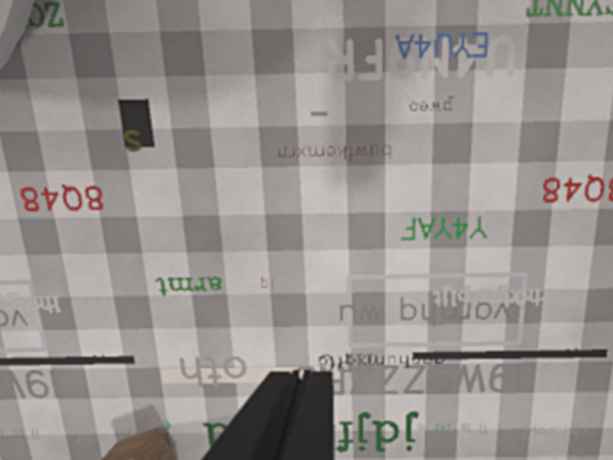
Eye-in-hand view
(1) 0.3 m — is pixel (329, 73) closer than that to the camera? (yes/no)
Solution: yes
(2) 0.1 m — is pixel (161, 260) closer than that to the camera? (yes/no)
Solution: no
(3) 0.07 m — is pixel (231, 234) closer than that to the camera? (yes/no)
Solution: no
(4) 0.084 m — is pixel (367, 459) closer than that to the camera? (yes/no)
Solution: no
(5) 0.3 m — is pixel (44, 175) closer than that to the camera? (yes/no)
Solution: yes
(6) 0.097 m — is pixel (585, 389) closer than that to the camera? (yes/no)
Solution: no
